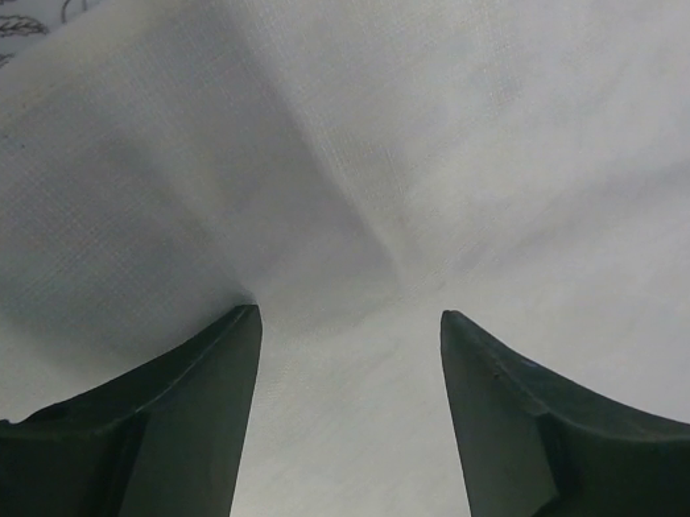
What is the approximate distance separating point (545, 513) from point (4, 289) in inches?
4.61

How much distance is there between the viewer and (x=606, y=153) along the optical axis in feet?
0.63

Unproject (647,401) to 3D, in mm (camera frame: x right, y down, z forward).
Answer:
(200, 95, 336)

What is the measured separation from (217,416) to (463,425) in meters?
0.06

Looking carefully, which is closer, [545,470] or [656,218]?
[545,470]

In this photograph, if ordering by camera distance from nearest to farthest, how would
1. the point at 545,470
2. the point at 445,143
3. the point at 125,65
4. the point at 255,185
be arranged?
the point at 545,470
the point at 125,65
the point at 255,185
the point at 445,143

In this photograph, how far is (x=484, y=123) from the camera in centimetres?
15.7

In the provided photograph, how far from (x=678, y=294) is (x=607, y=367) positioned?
0.06 m

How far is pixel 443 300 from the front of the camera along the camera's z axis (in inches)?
7.43

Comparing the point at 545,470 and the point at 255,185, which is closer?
the point at 545,470

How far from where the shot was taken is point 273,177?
0.13 meters

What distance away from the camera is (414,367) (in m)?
0.20

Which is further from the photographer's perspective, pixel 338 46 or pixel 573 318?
pixel 573 318

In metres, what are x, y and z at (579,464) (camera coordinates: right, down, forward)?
(0.028, 0.024, 0.060)

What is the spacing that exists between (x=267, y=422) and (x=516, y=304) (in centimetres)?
11.0

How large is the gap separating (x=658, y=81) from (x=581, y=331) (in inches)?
4.66

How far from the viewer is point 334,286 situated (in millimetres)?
161

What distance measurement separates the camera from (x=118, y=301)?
13.0cm

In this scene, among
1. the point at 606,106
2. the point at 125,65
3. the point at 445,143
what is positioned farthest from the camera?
the point at 606,106

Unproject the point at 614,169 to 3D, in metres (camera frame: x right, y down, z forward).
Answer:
(0.105, -0.035, 0.199)

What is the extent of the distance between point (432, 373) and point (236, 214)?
113mm

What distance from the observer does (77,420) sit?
0.234 feet

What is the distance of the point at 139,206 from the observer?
0.12 meters
